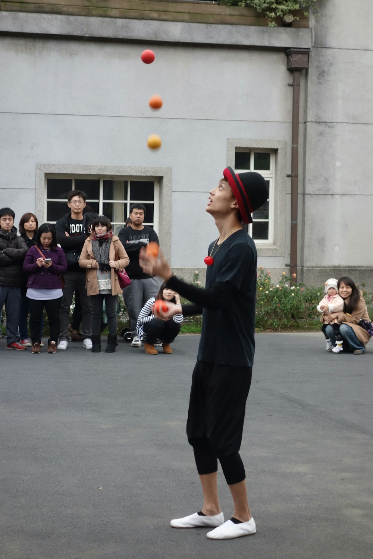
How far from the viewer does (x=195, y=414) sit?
4168 mm

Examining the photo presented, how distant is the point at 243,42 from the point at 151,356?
7.54 metres

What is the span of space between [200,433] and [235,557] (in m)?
0.67

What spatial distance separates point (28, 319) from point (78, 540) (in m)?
8.50

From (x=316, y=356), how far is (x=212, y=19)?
7.73 metres

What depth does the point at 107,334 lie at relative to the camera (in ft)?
41.1

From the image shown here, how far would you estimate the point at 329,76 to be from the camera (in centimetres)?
1545

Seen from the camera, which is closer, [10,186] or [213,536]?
[213,536]

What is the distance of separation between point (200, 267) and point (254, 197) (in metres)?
11.2

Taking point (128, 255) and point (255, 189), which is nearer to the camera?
point (255, 189)

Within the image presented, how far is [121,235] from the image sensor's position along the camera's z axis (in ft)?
38.2

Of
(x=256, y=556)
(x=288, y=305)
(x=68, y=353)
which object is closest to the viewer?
(x=256, y=556)

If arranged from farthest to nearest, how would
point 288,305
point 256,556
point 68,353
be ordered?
point 288,305 > point 68,353 > point 256,556

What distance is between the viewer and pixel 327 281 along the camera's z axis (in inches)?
452

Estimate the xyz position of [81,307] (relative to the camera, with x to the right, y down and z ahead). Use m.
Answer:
(-1.59, 0.42, 11.64)

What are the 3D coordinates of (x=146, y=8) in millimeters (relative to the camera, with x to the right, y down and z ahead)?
(-782, -5233, 14836)

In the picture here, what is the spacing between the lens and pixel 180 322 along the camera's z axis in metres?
12.4

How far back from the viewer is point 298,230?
15.5 m

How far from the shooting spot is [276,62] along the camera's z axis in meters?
15.4

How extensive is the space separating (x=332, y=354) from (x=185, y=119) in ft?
20.8

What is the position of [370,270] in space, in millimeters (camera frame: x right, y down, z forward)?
(3755, -186, 15641)

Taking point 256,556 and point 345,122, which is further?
point 345,122

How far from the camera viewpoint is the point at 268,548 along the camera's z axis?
12.9 ft
